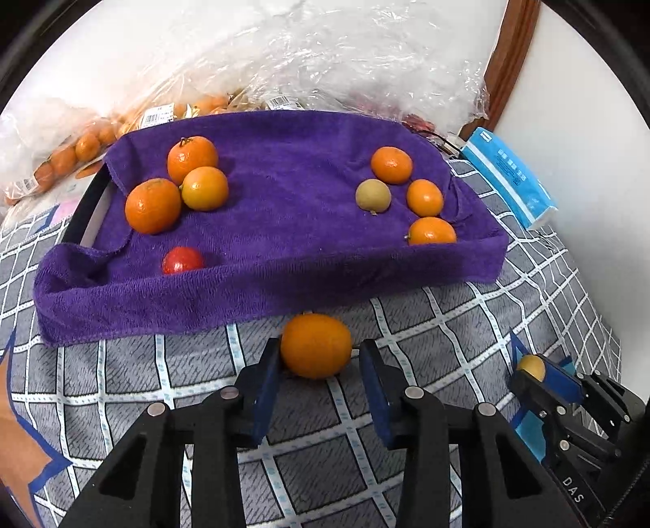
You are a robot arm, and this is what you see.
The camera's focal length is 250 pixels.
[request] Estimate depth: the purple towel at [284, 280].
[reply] Its depth is about 113 millimetres.
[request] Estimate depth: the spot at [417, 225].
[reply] Its depth is about 162 millimetres.
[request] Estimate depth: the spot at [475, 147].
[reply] Its depth is about 271 millimetres.
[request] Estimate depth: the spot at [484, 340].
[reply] Its depth is about 145 millimetres.
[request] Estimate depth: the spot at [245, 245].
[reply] Its depth is about 151 millimetres.
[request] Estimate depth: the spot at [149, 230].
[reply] Its depth is about 134 millimetres.
